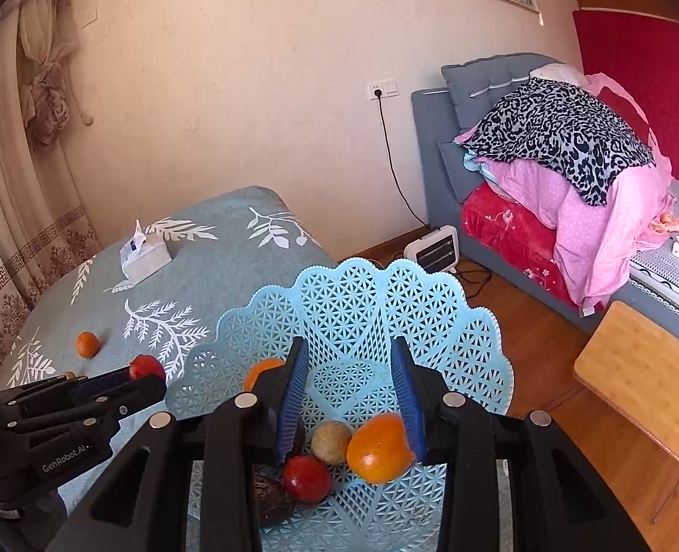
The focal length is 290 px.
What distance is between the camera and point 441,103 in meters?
1.266

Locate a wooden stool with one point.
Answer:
(649, 384)

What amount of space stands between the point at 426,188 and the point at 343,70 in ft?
2.606

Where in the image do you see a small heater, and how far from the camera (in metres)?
(433, 247), 1.322 metres

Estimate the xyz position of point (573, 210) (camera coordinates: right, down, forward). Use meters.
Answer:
(0.798, -0.224, 0.743)

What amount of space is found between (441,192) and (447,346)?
4.803 feet

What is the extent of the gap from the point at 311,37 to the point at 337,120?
44.8cm

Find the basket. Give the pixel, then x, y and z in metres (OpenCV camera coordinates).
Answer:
[350,294], at (0.009, 0.015, 0.237)

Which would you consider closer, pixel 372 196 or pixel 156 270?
pixel 156 270

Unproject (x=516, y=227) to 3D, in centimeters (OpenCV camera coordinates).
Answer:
(74.4, -20.3, 105.7)

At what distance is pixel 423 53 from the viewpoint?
120.8cm

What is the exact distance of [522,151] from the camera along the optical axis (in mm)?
935

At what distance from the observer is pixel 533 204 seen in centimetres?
96.7

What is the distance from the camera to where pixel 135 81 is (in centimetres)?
80.7

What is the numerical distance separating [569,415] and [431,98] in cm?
153.2

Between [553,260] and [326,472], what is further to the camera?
[553,260]

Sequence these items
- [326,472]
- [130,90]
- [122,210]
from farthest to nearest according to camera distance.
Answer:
[122,210] > [130,90] > [326,472]

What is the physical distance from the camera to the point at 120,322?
35.4cm

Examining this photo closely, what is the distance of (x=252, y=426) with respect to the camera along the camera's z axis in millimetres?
71

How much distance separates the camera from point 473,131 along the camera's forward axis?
1.205m
